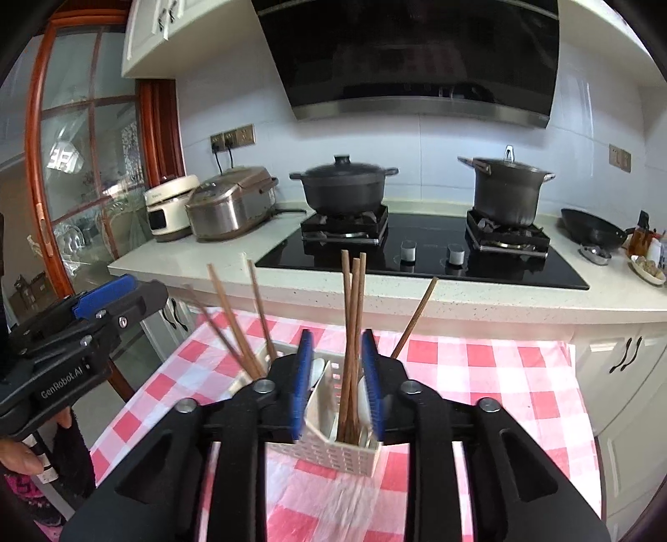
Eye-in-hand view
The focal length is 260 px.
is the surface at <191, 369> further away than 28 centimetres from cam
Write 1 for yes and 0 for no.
1
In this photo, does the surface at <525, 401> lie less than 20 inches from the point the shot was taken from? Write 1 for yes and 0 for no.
1
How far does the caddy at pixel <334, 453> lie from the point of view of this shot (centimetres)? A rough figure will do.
22 centimetres.
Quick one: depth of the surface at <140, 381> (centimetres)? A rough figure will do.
119 centimetres.
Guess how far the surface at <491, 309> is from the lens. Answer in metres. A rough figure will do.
0.39 metres.
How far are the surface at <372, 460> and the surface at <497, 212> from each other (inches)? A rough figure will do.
23 inches.
